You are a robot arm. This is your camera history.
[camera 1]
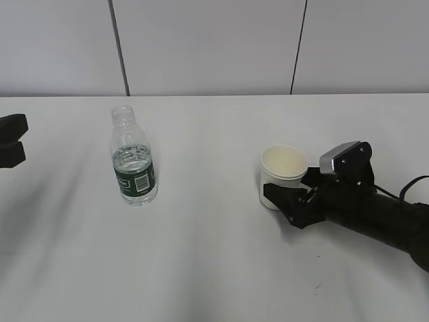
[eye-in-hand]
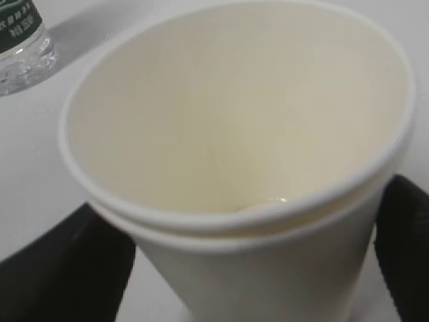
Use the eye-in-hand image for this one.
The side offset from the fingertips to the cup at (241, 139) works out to 4 millimetres to the left.
